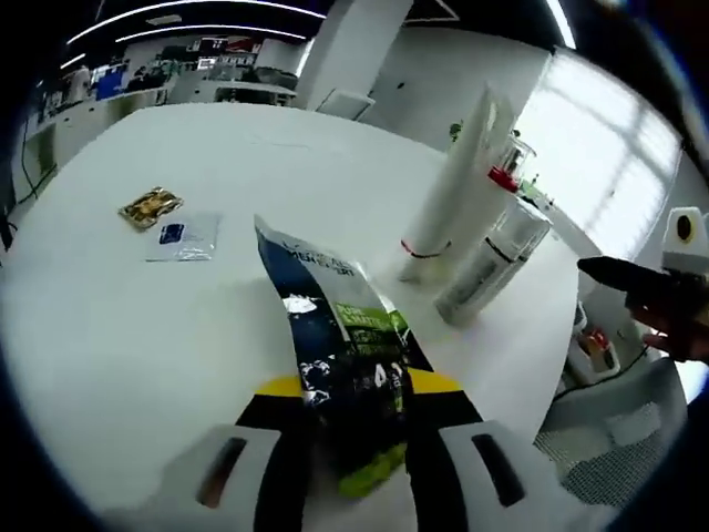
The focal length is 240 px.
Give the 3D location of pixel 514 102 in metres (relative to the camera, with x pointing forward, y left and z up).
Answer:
(1.610, -1.633, 1.715)

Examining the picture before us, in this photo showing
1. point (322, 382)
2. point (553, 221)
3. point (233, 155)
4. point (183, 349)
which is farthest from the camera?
point (553, 221)

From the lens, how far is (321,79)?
79.19 inches

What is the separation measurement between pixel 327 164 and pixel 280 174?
11.5 cm

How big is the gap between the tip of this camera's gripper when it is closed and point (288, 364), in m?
0.041

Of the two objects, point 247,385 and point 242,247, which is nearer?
point 247,385

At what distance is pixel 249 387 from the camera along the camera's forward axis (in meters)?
0.107

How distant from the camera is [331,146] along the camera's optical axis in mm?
488

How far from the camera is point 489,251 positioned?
155 mm

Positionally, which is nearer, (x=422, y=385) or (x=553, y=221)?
(x=422, y=385)

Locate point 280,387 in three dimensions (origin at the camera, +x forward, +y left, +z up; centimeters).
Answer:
(8.8, 3.4, -5.3)

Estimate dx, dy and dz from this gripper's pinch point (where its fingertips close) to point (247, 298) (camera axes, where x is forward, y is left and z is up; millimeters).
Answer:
(25, 76, 27)

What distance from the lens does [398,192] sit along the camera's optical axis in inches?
15.75

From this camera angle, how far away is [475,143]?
133 mm

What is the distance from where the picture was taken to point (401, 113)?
273.9 cm

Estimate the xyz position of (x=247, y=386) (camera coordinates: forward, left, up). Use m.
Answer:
(0.107, 0.063, -0.068)

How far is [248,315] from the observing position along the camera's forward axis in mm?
140

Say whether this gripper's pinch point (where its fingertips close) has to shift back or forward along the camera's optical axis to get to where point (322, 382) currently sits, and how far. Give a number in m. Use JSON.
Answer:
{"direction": "back", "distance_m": 0.044}

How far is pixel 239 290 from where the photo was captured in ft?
0.494

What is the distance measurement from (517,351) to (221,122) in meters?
0.730

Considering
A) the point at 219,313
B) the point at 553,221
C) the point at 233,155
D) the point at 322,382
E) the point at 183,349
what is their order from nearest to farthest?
the point at 322,382
the point at 183,349
the point at 219,313
the point at 233,155
the point at 553,221

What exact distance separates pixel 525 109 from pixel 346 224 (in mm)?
2662

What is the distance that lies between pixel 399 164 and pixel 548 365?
555 millimetres

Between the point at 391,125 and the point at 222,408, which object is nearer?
the point at 222,408

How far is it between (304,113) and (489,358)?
98.2 centimetres

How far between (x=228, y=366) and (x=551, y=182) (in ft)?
8.392

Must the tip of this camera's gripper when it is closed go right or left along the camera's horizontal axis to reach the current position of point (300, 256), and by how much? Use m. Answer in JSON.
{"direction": "left", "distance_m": 0.027}
